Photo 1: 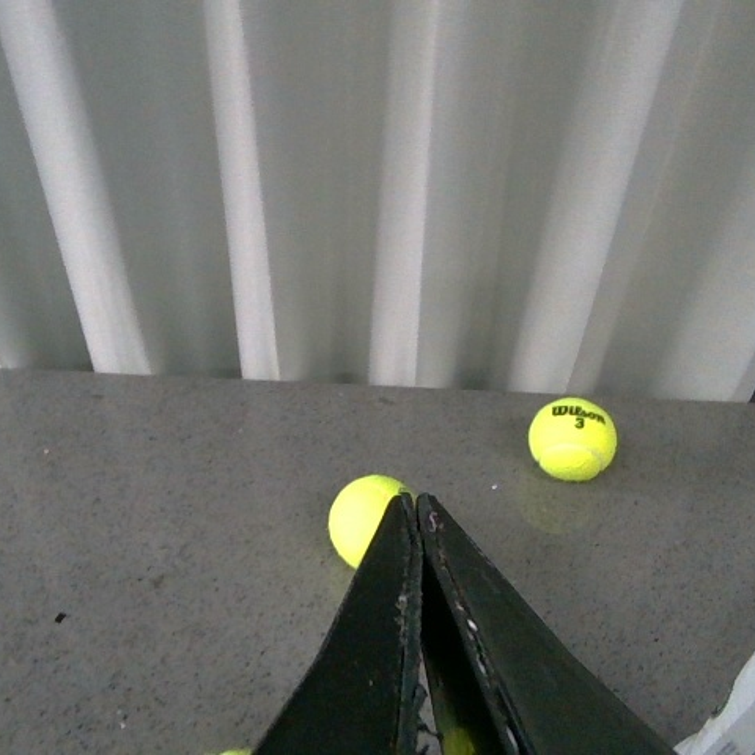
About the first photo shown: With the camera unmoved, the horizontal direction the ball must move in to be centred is left.
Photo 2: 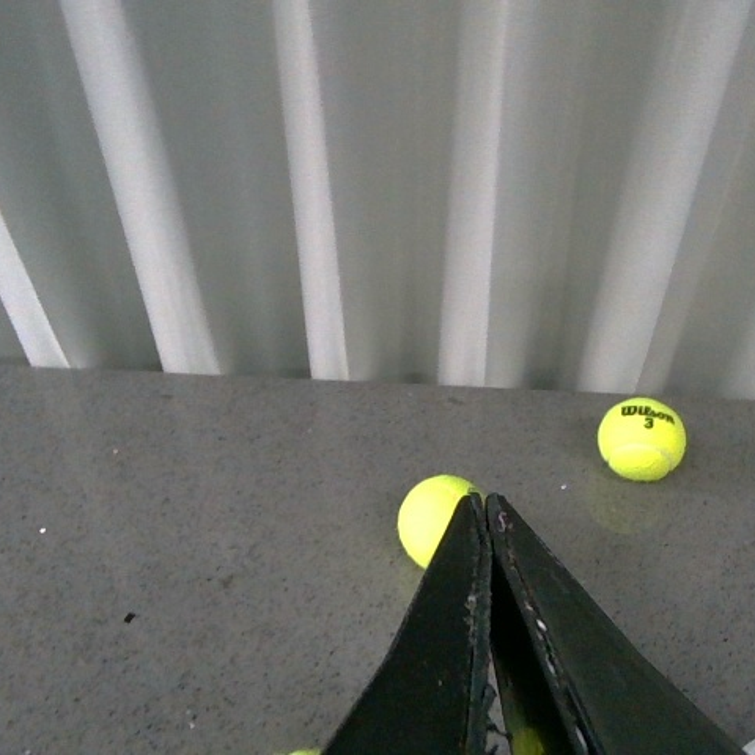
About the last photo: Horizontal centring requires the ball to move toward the left.
